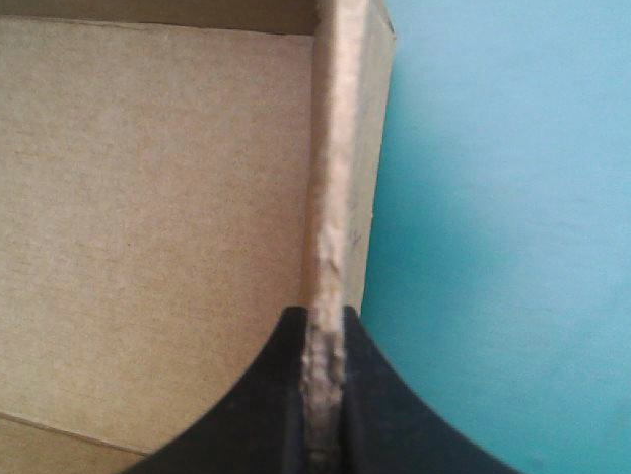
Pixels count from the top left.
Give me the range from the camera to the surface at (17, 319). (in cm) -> 24
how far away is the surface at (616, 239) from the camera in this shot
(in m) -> 0.20
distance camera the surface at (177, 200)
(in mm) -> 206
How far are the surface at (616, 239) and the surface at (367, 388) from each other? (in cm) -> 16
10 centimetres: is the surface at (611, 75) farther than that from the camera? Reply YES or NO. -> YES.
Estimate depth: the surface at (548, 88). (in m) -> 0.19
